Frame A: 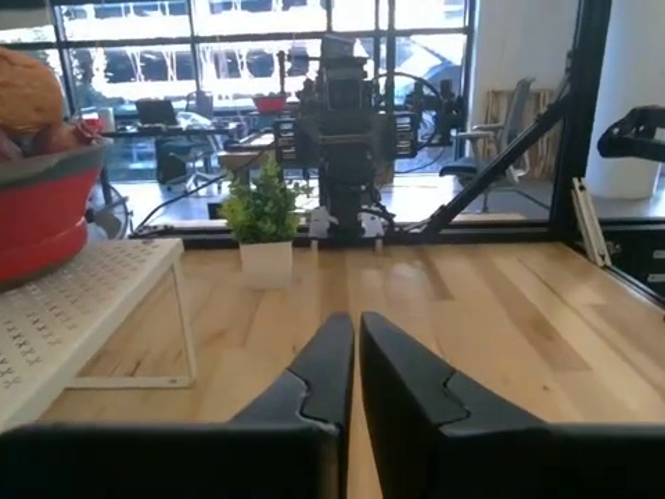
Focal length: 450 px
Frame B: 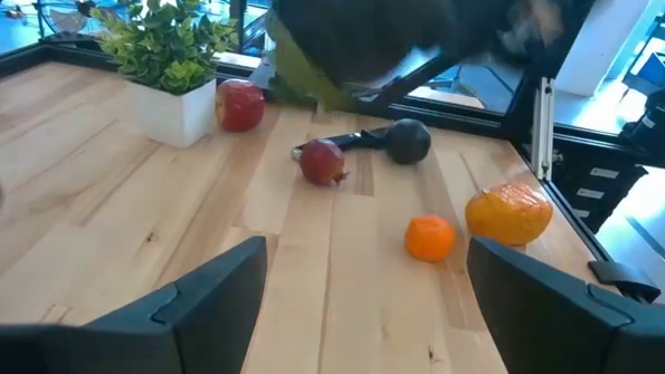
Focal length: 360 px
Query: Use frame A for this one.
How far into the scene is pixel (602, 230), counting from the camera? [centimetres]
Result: 76.0
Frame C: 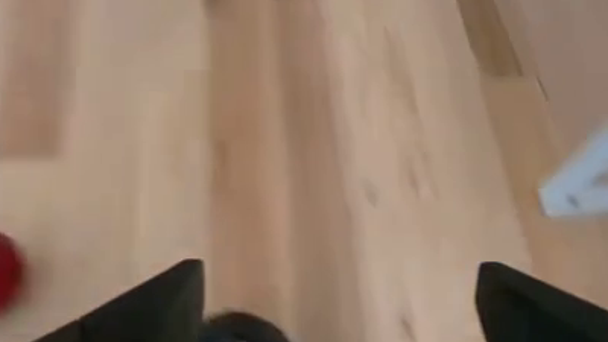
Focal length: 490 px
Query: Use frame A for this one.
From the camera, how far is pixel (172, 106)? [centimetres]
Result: 386.4
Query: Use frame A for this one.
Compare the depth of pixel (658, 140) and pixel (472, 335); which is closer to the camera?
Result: pixel (472, 335)
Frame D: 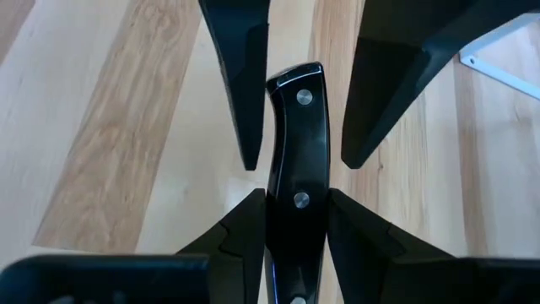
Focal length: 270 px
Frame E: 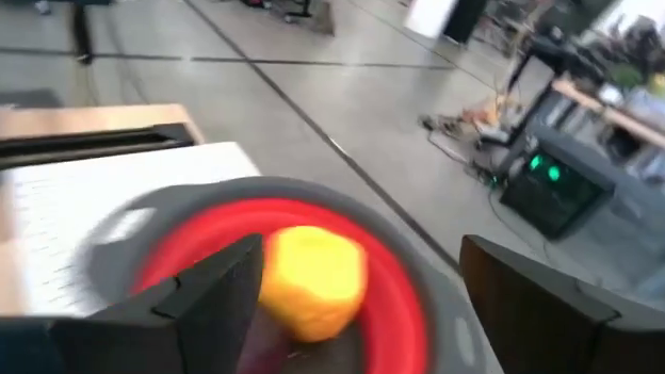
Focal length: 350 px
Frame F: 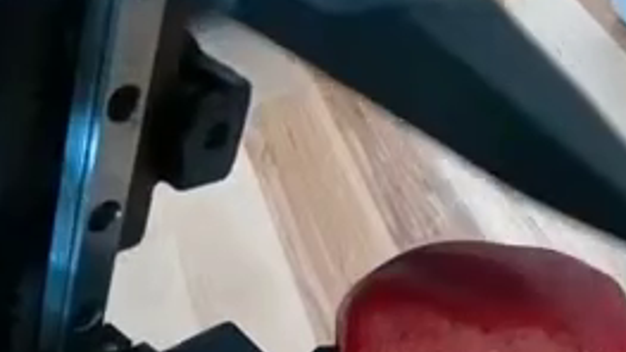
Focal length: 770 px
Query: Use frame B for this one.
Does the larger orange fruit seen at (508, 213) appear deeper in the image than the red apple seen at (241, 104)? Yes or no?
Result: No.
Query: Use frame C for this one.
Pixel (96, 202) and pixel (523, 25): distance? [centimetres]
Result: 29.9
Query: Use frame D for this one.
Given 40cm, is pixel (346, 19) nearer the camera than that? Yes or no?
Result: Yes.
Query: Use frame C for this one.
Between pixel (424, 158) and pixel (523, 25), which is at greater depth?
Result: pixel (523, 25)
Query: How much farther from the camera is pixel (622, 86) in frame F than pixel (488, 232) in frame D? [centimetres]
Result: 7.4
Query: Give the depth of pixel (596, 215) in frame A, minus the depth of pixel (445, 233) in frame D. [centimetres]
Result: 47.2
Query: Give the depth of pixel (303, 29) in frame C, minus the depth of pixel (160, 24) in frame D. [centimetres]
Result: 15.6
